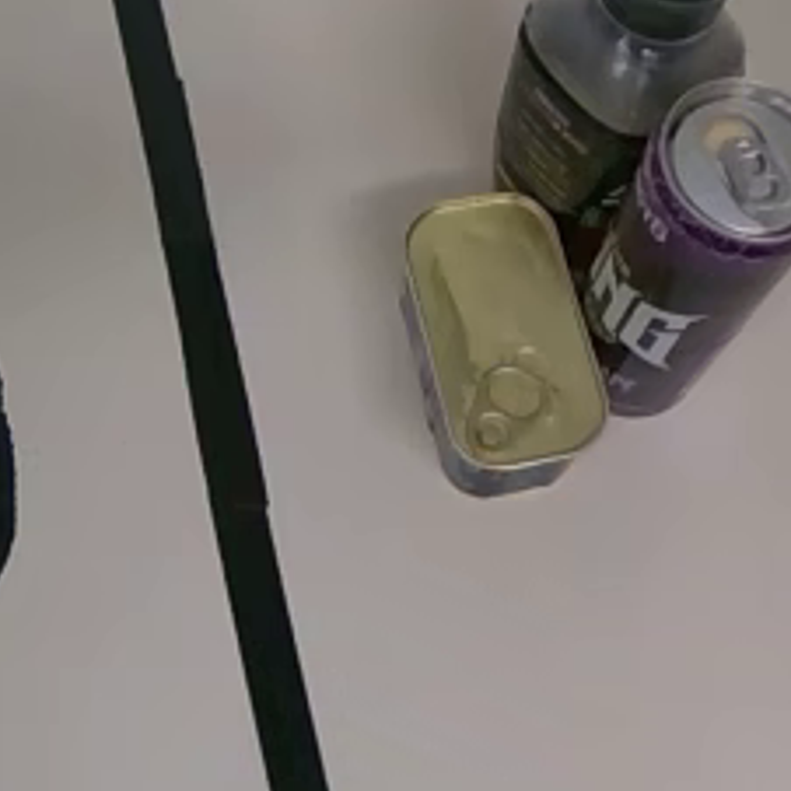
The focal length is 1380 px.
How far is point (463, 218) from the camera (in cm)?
49.2
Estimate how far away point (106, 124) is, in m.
0.534
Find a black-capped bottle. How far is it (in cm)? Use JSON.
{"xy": [631, 29], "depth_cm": 42.0}
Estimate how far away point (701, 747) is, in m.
0.478
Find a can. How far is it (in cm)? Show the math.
Position in the image: (726, 204)
Opposite edges: (629, 196), (758, 298)
Size in pixels = sqrt((758 - 629)^2 + (298 - 196)^2) = 164 px
Physical size ≈ 5.1 cm
Depth = focal length * physical size / size in pixels = 1380 * 5.1 / 164 = 42.9 cm
